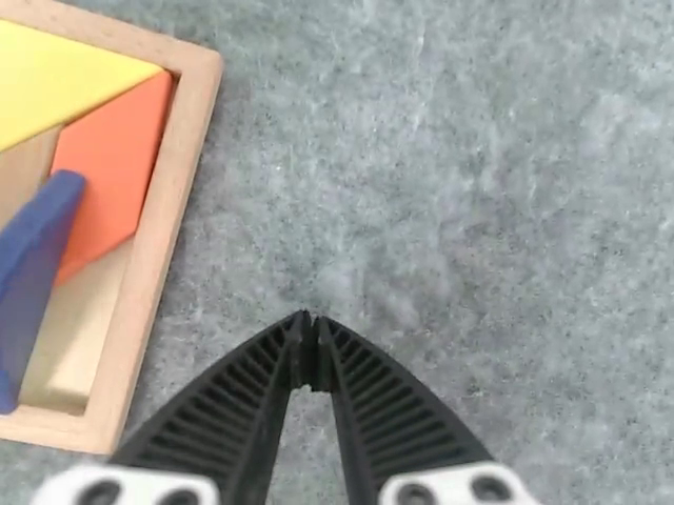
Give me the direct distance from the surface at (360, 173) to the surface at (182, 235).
About 61mm.
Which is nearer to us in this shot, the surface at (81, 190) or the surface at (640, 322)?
The surface at (81, 190) sits closer.
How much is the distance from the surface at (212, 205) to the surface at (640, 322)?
I get 152mm.
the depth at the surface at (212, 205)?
Around 151mm.
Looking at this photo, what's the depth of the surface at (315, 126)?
I'd estimate 157mm.
